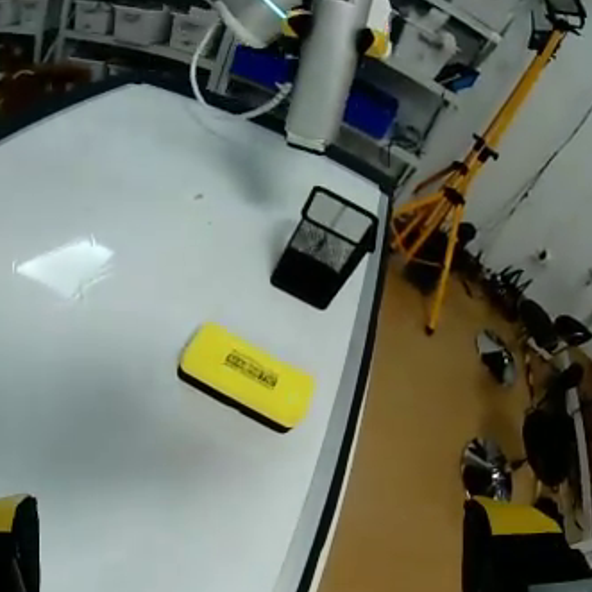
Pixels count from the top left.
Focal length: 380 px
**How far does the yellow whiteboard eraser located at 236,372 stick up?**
approx. 2.7 centimeters

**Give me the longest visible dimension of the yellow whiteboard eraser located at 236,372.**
approx. 11.0 centimeters

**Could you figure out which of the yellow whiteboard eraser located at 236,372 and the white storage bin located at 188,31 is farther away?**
the white storage bin

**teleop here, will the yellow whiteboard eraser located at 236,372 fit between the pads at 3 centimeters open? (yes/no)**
no

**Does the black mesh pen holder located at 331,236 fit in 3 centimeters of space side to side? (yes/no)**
no

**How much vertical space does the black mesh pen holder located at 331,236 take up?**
approx. 9.7 centimeters

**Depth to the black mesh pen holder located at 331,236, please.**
approx. 34.1 centimeters

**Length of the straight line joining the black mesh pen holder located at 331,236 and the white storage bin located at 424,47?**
approx. 168.1 centimeters

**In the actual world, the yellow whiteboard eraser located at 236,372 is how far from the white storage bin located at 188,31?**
approx. 208.9 centimeters

